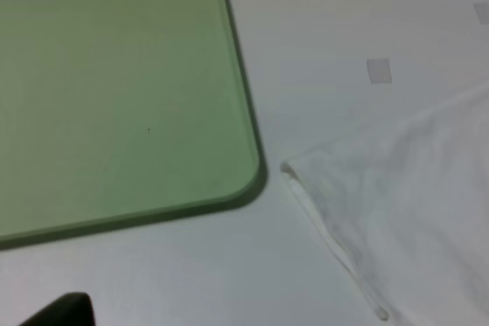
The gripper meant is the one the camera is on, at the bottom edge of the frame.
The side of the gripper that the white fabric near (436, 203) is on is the right.
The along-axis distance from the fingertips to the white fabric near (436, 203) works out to 25.5 cm.
